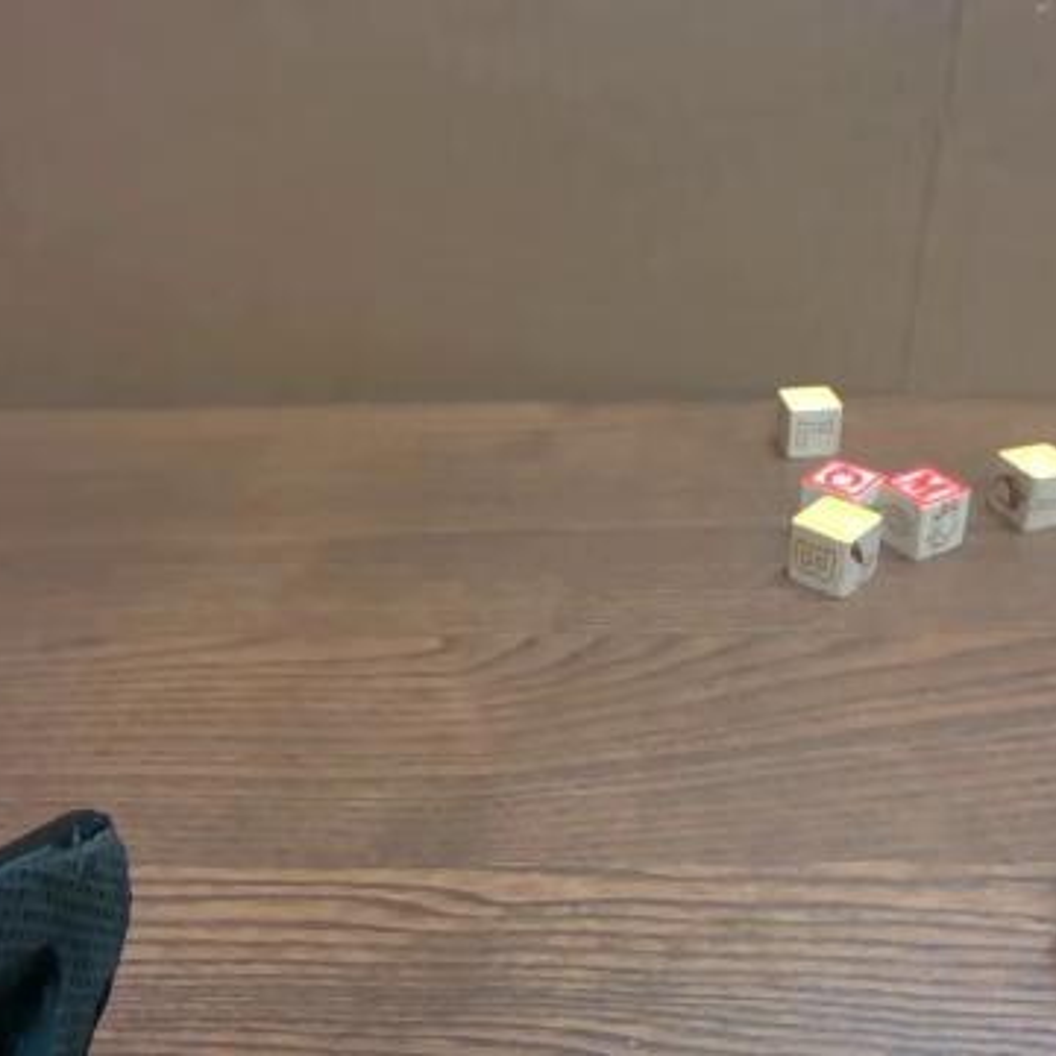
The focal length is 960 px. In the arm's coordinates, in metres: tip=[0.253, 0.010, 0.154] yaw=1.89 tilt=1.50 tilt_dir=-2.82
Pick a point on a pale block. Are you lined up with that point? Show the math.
Pale block: pixel (919, 497)
Going straight down, the gripper lands: below the image
Error right in the image: about 0.136 m
Error up in the image: about 0.319 m
Image right, in the arm's axes = (cos(yaw), sin(yaw)) = (cos(1.89), sin(1.89)) = (-0.314, 0.949)
Image up, in the arm's axes = (-sin(yaw), cos(yaw)) = (-0.949, -0.314)
Move = error right * image right + error up * image up = 0.136 * (-0.314, 0.949) + 0.319 * (-0.949, -0.314) = (-0.345, 0.029) m
New position = tip + move = (0.253, 0.010) + (-0.345, 0.029) = (-0.092, 0.039) m
Distance to move = sqrt((-0.345)^2 + 0.029^2) = 0.346 m
Lined up (within 0.02 m)? 0.346 >= 0.02, so no
